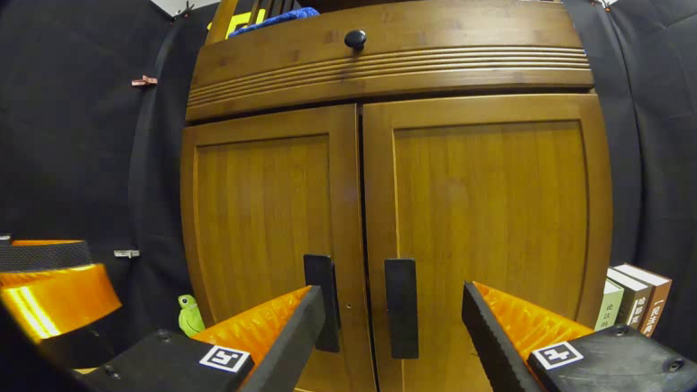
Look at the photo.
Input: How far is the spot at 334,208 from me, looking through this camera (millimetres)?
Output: 315
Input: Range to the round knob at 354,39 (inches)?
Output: 11.0
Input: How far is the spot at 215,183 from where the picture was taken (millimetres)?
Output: 358
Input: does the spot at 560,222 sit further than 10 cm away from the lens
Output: Yes.
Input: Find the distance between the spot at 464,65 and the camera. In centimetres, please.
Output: 26.1
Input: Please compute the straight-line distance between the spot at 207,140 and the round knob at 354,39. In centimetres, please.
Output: 24.2
